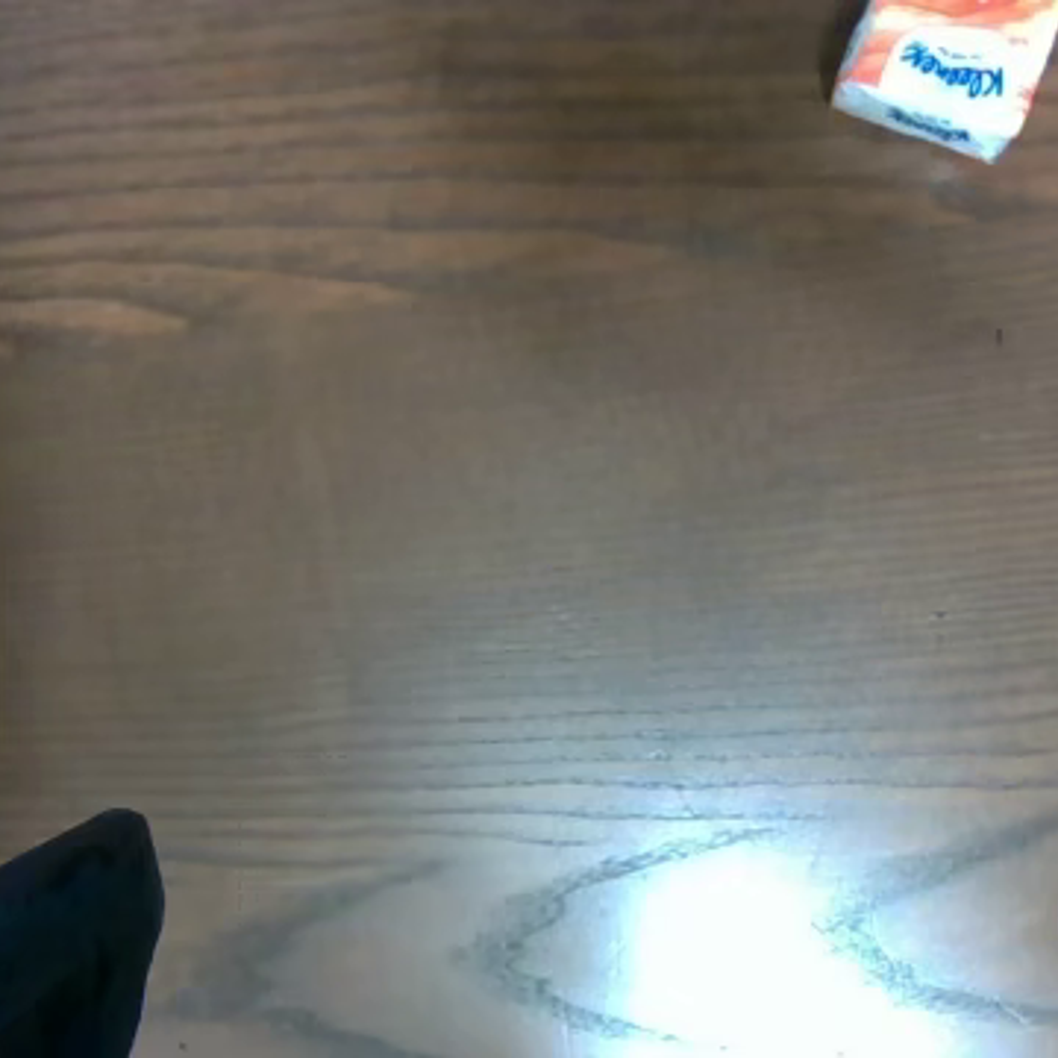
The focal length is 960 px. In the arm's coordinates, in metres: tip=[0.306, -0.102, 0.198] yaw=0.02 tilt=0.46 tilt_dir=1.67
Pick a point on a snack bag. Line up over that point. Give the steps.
Snack bag: pixel (941, 69)
Where the gripper would land: (629, 638)
Gap right in the image: about 0.086 m
Gap up in the image: about 0.165 m
Image right, in the arm's axes = (cos(yaw), sin(yaw)) = (cos(0.02), sin(0.02)) = (1.000, 0.020)
Image up, in the arm's axes = (-sin(yaw), cos(yaw)) = (-0.020, 1.000)
Move = gap right * image right + gap up * image up = 0.086 * (1.000, 0.020) + 0.165 * (-0.020, 1.000) = (0.083, 0.167) m
Goal = tip + move = (0.306, -0.102) + (0.083, 0.167) = (0.389, 0.065) m
Length of the move = sqrt(0.083^2 + 0.167^2) = 0.186 m
Already lined up (within 0.02 m)? 0.186 >= 0.02, so no
